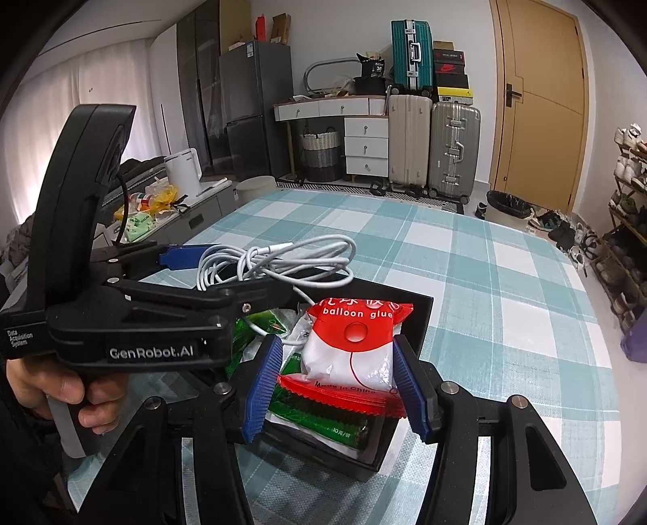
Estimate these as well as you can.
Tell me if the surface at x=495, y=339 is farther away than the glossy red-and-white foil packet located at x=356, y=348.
Yes.

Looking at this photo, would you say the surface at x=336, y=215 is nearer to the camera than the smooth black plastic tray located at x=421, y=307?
No.

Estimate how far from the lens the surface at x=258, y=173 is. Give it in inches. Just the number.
84.9

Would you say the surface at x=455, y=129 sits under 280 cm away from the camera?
Yes.

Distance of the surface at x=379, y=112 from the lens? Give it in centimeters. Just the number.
148.8

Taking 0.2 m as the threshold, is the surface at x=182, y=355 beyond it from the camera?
No.

